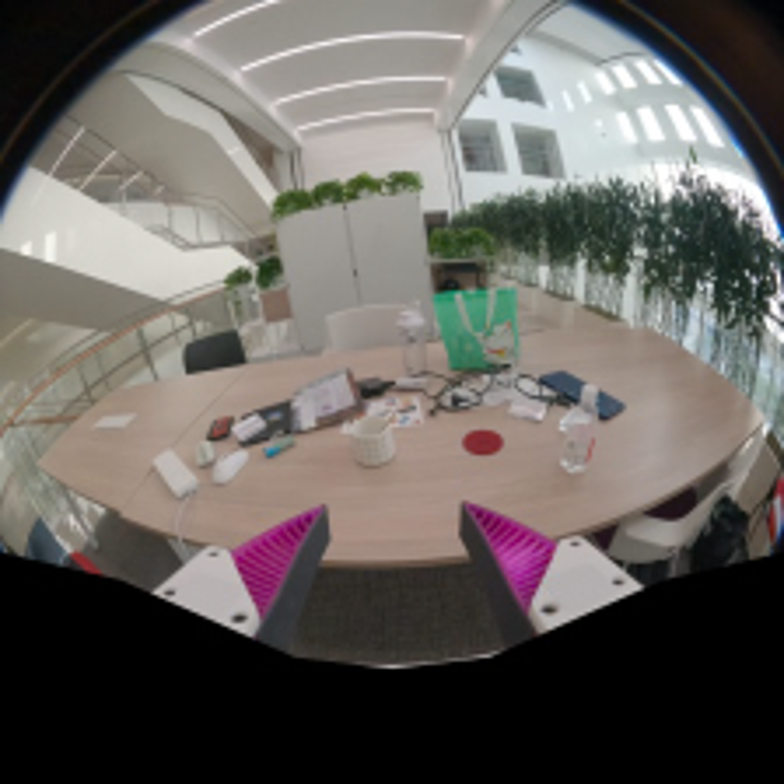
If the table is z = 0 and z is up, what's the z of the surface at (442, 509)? 0.000 m
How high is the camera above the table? 0.409 m
